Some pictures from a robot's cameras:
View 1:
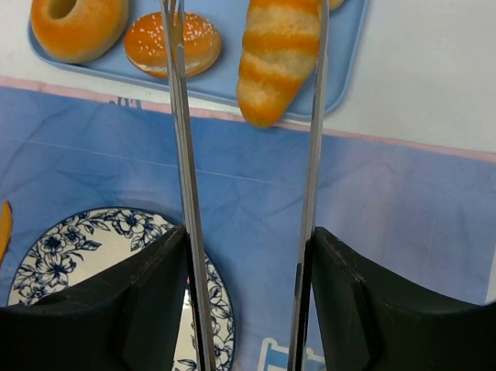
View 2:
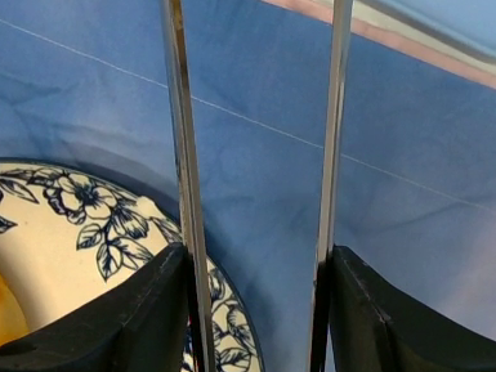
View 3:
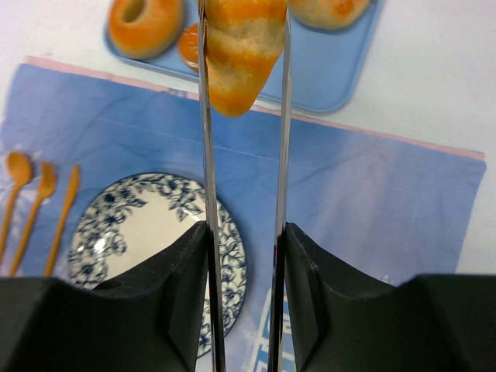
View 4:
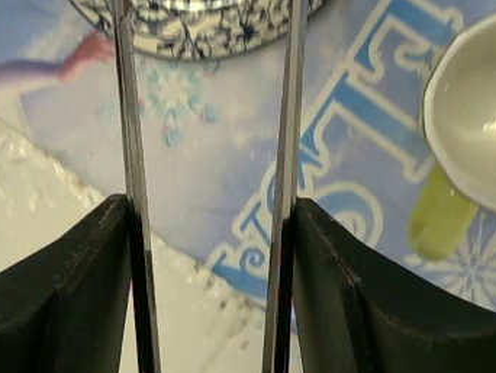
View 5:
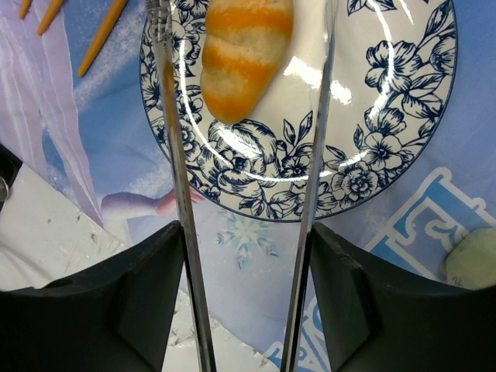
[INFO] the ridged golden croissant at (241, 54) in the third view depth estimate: 7.4in
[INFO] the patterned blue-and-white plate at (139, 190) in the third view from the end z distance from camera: 14.0in
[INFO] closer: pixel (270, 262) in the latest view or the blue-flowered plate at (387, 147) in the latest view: the blue-flowered plate at (387, 147) in the latest view
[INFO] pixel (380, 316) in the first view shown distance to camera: 2.6in
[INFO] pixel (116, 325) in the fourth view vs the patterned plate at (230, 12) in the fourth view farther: the patterned plate at (230, 12) in the fourth view
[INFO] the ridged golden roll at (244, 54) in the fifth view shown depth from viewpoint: 7.7in
